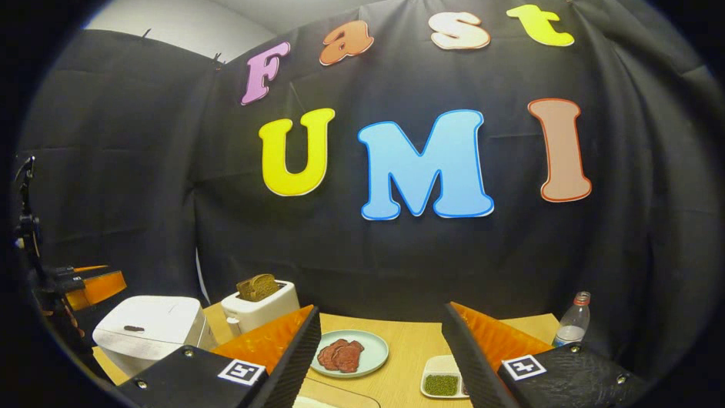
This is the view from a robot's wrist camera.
**Question:** How far is the surface at (385, 342) from me, looking through this camera?
**Answer:** The surface at (385, 342) sits about 52.9 cm away.

**Question:** In this picture, how far from the camera is the surface at (309, 289)?
**Answer:** Maybe 77.8 cm.

**Question:** What distance separates the surface at (252, 166) from the camera?
**Answer:** The camera is 85.1 cm from the surface at (252, 166).

